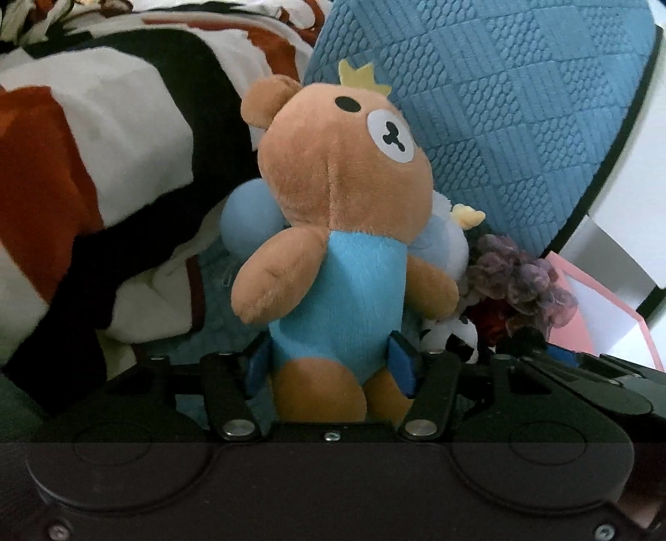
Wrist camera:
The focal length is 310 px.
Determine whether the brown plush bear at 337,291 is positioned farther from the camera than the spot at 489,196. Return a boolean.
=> false
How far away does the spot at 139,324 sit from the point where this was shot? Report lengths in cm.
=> Close to 20.6 cm.
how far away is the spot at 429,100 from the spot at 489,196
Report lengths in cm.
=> roughly 13.4 cm
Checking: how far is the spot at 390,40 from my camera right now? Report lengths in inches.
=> 10.9 in, roughly.
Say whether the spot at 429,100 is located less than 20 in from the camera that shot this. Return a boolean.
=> true
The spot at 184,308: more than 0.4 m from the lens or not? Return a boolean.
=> false
